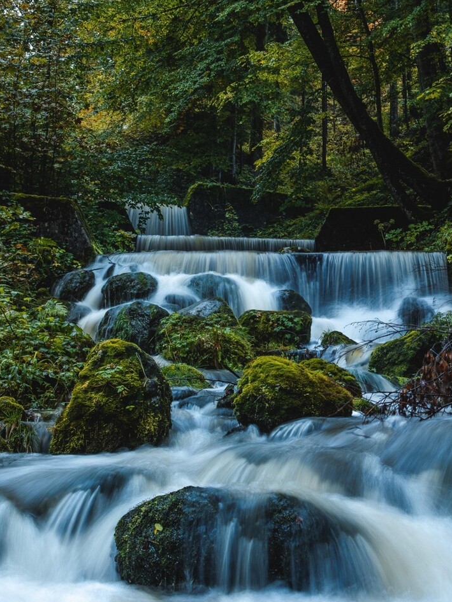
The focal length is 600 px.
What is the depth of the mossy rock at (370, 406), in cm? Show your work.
Edge pixels: (352, 399), (385, 414)
Physical size ~ 38.8 cm
Size in the image = sqrt((385 - 352)**2 + (414 - 399)**2) = 36 px
Distance from the camera = focal length * physical size / size in the image = 600 * 38.8 / 36 = 646.7 cm
